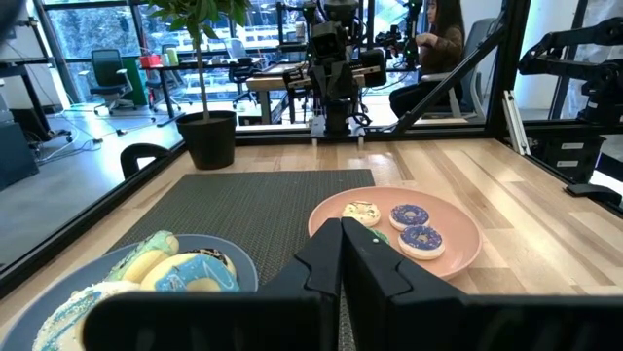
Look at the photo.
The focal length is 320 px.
depth gap pixel <142, 78> vs pixel <247, 62> (feet):
2.2
closest to lens, pixel <177, 85> or pixel <548, 281>:
pixel <548, 281>
pixel <604, 118> camera distance (feet):
2.2
estimated 3D distance, pixel <247, 62> to pixel <142, 78> (feet):
5.3
distance from pixel <177, 85> to pixel <604, 118> (feet):
13.2
pixel <147, 82> distance from pixel <548, 281> (feet):
14.4
depth reading for pixel <163, 248> (feet):
0.9
